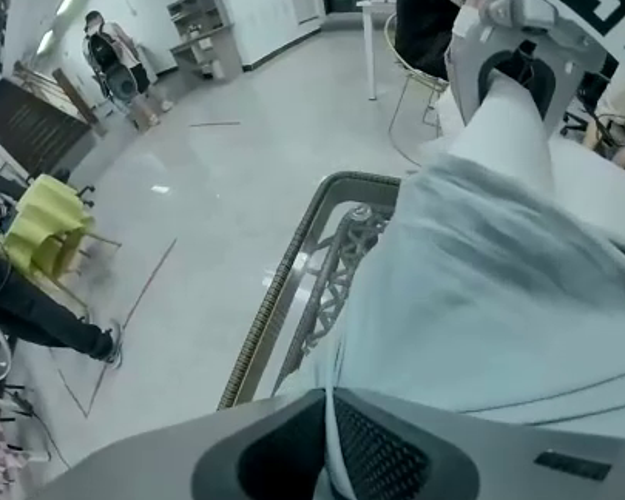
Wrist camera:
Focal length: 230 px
Q: Which is nearer in depth, the spot at (386, 412) or the spot at (272, 159)?
A: spot at (386, 412)
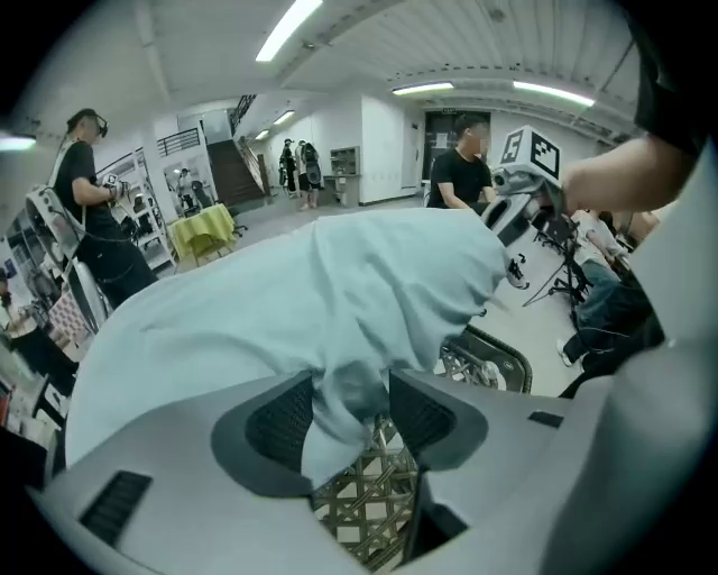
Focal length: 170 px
Q: Which is nearer in depth, the spot at (410, 156) or the spot at (502, 332)?
A: spot at (502, 332)
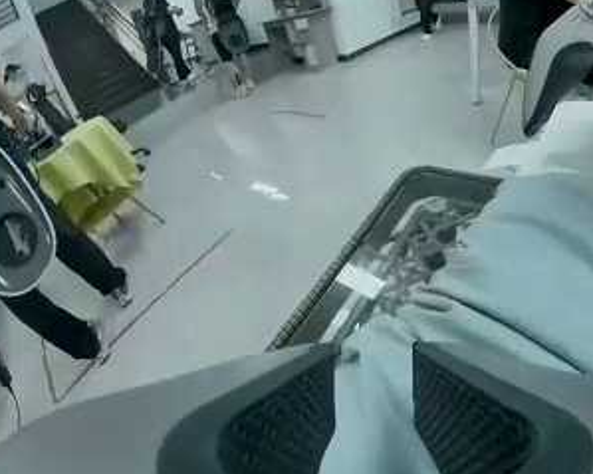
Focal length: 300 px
Q: Which is nearer in depth, the spot at (413, 205) or the spot at (292, 137)?
A: spot at (413, 205)
